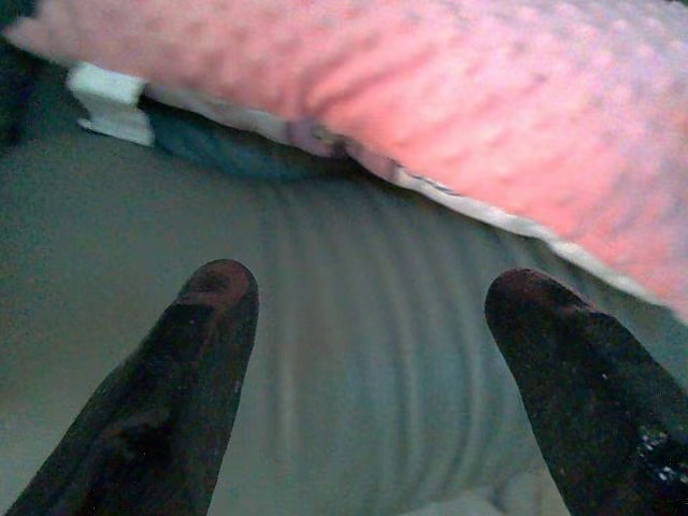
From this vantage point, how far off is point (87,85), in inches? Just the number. 9.9
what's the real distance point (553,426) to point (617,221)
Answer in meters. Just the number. 0.200
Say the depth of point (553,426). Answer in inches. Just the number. 3.1
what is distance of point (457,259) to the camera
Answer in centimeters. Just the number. 25.3
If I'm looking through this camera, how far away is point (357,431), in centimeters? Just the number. 20.6
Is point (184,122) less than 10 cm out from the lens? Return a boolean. false
